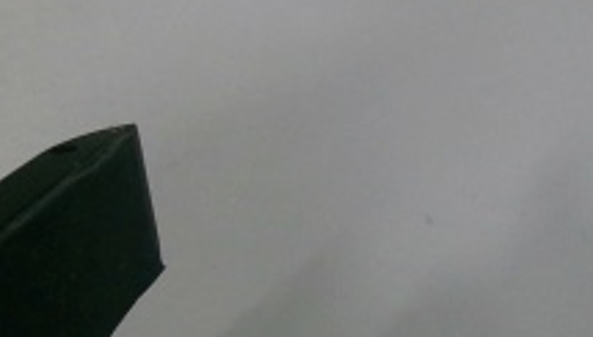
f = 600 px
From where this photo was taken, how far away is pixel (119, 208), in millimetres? It's roughly 88 mm from the lens.
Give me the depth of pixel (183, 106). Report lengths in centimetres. Depth: 16.0 cm.
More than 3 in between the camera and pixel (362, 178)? yes
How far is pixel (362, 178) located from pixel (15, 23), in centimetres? 10.9 cm or so.
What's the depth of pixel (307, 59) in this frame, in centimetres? Depth: 16.5 cm.
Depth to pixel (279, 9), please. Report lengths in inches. Estimated at 6.9 in.
